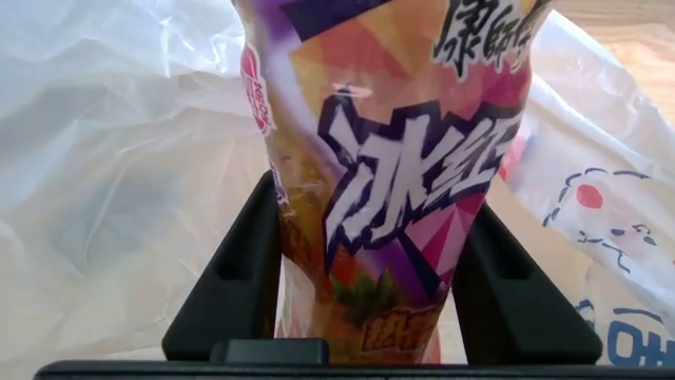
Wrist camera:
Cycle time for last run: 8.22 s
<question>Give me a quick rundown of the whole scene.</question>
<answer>The gripper is around a colourful orange, pink and purple drink package with large white Chinese lettering. Behind it is crinkled, whitish plastic with a cartoon face printed on the right. A bit of light wood-like surface shows at the top right.</answer>
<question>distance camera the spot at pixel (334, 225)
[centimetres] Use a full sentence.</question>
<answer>Looking through the camera, the spot at pixel (334, 225) is about 7.3 cm away.</answer>
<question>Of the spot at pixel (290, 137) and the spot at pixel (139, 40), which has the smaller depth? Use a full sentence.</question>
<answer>Out of the spot at pixel (290, 137) and the spot at pixel (139, 40), closest to the camera is the spot at pixel (290, 137).</answer>
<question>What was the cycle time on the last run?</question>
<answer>The last run's cycle time was 8.22 s.</answer>
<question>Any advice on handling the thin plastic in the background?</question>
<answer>Move it gently and keep it clear of the gripper, since thin plastic can snag or tear.</answer>
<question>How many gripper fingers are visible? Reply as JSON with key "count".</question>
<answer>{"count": 2}</answer>
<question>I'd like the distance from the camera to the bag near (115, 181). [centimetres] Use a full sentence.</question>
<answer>Measured from the camera, the bag near (115, 181) is 15.4 cm away.</answer>
